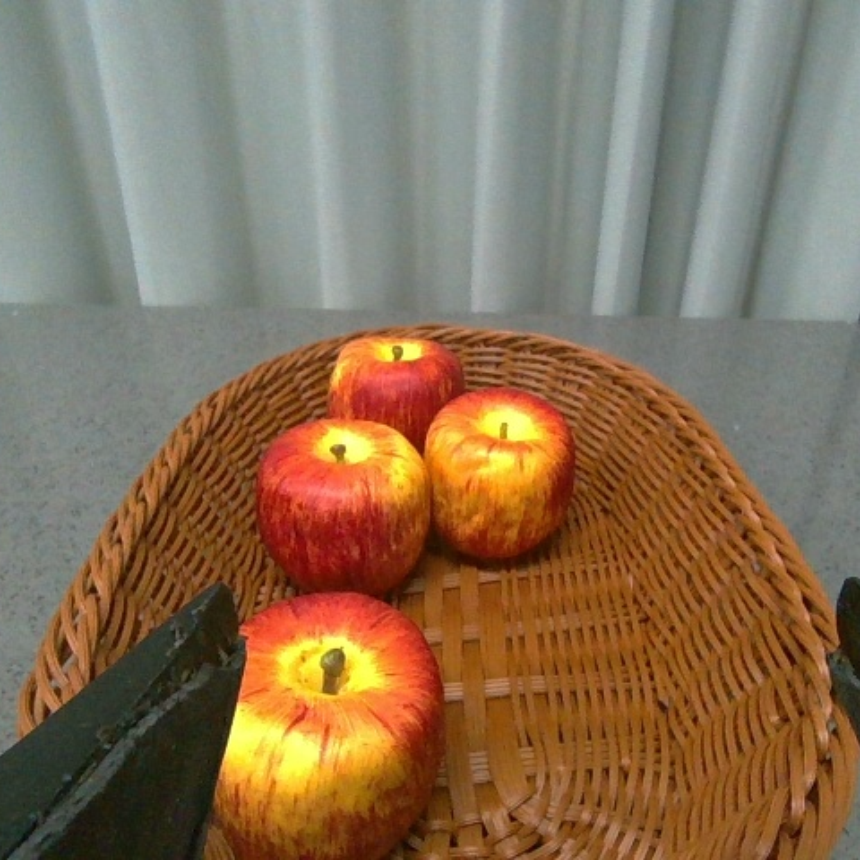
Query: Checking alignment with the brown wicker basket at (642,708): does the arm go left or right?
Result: right
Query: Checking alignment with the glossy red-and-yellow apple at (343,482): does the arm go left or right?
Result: left
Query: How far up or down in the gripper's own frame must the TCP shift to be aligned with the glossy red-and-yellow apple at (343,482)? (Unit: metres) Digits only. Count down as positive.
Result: 0.077
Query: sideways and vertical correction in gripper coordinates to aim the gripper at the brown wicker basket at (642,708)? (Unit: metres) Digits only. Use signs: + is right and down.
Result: [0.056, 0.139]
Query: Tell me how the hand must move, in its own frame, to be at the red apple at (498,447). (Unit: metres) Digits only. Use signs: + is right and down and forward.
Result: [0.008, 0.079, 0.174]
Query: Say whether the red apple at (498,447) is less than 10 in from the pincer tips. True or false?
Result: true
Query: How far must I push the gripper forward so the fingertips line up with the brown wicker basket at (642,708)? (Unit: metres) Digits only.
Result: 0.093
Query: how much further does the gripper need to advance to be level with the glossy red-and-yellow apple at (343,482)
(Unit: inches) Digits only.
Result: 5.7
